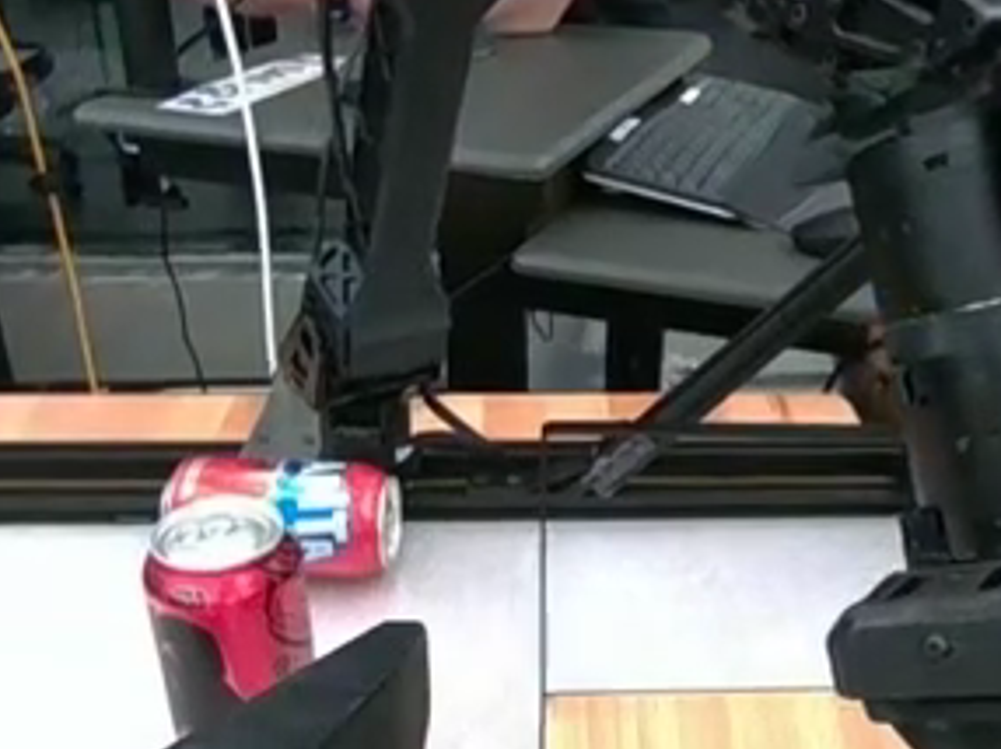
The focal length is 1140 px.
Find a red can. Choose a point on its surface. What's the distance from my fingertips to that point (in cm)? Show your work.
Where the fingertips would meet: at (727, 667), depth ≈ 11.0 cm
Red can: at (229, 600), depth ≈ 45.8 cm
Ahead = object depth - fingertip depth = 45.8 - 11.0 = 34.8 cm
Right of the fingertips ≈ -16.9 cm
Down from the fingertips ≈ 3.4 cm
Total distance = √(ahead² + right² + down²) = √(34.8² + (-16.9)² + 3.4²) = 38.8 cm
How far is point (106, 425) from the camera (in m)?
0.769
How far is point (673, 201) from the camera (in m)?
1.018
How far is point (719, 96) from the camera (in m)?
1.270
